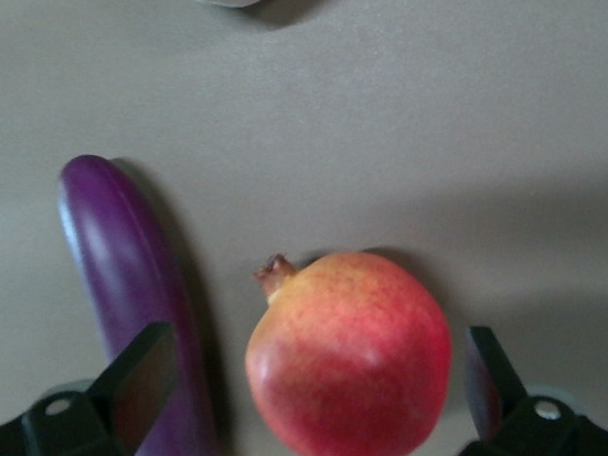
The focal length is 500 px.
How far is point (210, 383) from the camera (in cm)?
24.9
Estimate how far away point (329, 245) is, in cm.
23.2
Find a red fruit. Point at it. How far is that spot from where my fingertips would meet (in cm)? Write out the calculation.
Where the fingertips would meet: pixel (323, 336), depth ≈ 16.4 cm
Red fruit: pixel (348, 351), depth ≈ 16.3 cm
Forward = object depth - fingertip depth = 16.3 - 16.4 = -0.1 cm
Right of the fingertips ≈ 0.8 cm
Down from the fingertips ≈ 0.5 cm
Total distance = √(forward² + right² + down²) = √((-0.1)² + 0.8² + 0.5²) = 0.9 cm
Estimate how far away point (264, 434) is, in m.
0.24
